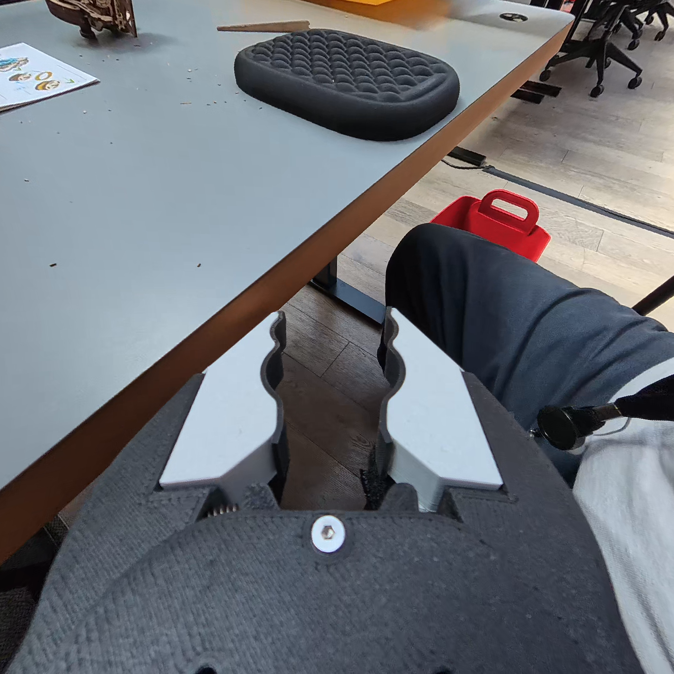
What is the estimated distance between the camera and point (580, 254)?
1206 mm

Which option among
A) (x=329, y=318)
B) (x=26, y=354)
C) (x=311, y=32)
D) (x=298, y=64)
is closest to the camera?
(x=26, y=354)

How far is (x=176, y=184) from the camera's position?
17.3 centimetres

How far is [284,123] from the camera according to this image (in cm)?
21.5

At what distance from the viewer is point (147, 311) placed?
0.125 metres

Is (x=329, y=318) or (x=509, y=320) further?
(x=329, y=318)

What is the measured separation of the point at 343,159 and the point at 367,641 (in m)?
0.222

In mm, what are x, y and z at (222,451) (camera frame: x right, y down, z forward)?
(-28, 28, 68)

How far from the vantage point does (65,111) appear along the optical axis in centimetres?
21.6

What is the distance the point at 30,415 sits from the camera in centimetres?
10.1

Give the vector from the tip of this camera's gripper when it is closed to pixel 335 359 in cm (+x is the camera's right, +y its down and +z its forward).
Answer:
(-0.3, 8.8, 77.6)

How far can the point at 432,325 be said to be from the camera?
345 millimetres

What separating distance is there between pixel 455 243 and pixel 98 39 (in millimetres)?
446

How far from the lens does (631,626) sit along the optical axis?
14.3 cm

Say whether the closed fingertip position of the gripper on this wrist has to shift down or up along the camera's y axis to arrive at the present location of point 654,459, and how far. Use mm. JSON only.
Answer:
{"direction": "down", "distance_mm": 94}

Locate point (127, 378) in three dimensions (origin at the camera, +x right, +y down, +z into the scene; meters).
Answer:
(-0.080, 0.016, 0.109)

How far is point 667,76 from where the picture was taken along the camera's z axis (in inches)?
87.94

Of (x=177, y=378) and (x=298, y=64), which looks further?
(x=298, y=64)

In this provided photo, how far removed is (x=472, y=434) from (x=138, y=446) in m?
0.084

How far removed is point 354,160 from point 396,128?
4.0cm

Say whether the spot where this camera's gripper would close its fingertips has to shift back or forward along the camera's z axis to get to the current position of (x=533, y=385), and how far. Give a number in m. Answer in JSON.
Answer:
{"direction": "forward", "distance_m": 0.130}

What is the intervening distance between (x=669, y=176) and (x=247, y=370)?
8.097ft

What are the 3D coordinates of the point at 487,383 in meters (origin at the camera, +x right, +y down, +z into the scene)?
(0.165, 0.051, 0.309)

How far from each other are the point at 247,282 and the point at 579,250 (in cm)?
157.7

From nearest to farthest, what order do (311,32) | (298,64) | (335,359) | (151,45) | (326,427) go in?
(298,64) < (311,32) < (151,45) < (326,427) < (335,359)

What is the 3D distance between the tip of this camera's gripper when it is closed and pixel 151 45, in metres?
0.371

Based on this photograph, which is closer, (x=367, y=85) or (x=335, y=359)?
(x=367, y=85)
